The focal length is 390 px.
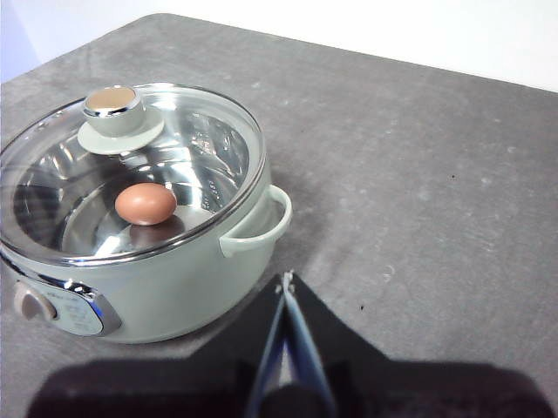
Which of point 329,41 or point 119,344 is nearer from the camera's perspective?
point 119,344

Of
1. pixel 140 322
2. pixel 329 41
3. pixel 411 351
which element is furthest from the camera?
pixel 329 41

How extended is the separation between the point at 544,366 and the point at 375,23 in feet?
2.04

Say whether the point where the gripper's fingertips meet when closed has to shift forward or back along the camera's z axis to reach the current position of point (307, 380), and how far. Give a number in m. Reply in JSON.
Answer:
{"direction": "back", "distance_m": 0.043}

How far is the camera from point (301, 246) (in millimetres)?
447

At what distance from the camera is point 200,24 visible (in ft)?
3.00

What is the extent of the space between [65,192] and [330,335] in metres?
0.40

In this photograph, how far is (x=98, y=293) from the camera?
0.953 feet

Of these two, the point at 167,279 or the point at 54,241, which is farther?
the point at 54,241

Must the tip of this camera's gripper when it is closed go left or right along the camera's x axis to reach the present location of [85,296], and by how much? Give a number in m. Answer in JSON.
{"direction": "left", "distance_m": 0.147}

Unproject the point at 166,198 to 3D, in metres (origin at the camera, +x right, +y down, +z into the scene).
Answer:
(-0.121, -0.009, 0.398)

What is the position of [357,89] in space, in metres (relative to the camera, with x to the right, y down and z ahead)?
(0.123, -0.205, 0.679)

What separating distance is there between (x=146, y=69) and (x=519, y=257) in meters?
0.70

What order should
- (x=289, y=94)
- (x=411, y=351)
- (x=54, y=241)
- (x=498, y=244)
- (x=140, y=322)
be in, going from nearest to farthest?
1. (x=140, y=322)
2. (x=411, y=351)
3. (x=54, y=241)
4. (x=498, y=244)
5. (x=289, y=94)

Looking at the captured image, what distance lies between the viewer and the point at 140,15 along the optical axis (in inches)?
40.07

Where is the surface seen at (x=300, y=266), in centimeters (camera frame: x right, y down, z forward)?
(1.6, 6.4, 42.8)

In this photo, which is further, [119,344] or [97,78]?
[97,78]

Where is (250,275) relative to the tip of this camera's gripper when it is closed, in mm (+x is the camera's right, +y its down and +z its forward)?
(-33, 37, 230)

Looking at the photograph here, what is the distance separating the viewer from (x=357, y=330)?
373 millimetres

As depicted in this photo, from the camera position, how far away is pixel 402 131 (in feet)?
1.93

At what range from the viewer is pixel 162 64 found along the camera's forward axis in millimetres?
779

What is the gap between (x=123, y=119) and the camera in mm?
310

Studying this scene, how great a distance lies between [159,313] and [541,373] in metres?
0.33

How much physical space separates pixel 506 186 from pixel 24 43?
1.57 metres

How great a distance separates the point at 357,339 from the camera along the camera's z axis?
89 millimetres

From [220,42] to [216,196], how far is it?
527 millimetres

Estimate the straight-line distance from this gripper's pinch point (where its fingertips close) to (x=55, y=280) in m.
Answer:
0.23
